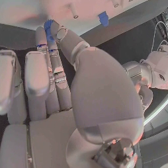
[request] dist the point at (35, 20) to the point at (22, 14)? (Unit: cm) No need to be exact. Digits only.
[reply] 3
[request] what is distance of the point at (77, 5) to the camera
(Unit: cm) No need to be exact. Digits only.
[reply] 11
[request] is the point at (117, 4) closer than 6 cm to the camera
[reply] no
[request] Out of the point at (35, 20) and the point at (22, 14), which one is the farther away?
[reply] point at (35, 20)
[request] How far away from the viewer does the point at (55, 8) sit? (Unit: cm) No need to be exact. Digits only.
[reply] 10
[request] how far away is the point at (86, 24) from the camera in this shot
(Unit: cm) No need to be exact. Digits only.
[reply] 19
